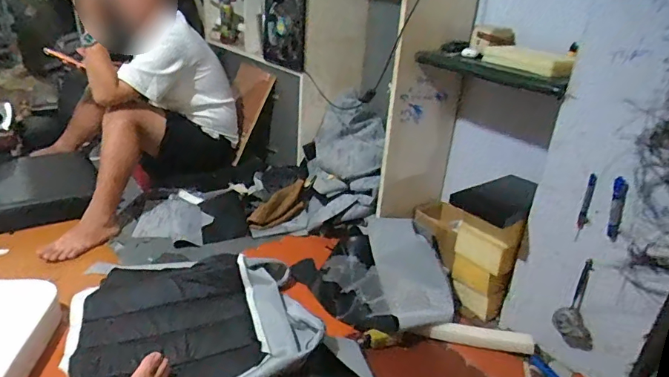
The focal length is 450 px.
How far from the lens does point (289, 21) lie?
1.619m

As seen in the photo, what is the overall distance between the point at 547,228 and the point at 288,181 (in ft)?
3.210

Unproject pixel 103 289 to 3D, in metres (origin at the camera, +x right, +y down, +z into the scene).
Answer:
(-0.578, 0.251, 1.127)

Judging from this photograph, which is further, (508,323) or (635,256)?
(508,323)

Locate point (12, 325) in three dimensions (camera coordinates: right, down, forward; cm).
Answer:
(-69.3, 29.5, 97.2)

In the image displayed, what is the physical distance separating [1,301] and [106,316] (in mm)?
239

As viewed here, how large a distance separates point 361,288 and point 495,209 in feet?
1.373

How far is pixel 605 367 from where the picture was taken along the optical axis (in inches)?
42.42

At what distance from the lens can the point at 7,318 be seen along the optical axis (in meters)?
0.987

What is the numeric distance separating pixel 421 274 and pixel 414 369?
1.011 feet

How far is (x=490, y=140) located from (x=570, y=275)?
0.542 metres

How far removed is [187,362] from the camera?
990 millimetres

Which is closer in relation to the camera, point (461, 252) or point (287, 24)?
point (461, 252)

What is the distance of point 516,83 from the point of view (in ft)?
3.717

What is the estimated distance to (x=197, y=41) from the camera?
5.265ft

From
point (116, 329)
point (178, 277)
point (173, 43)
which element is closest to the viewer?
point (116, 329)

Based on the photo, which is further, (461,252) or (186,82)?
(186,82)

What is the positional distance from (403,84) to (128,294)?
3.106 feet

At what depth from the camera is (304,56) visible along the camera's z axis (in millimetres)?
1606

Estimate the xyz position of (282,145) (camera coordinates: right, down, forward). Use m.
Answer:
(-0.212, -0.175, 1.850)

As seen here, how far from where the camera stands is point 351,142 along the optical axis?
1.711 m

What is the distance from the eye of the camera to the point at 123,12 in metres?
1.541

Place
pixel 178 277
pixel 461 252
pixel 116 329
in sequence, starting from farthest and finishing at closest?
1. pixel 461 252
2. pixel 178 277
3. pixel 116 329
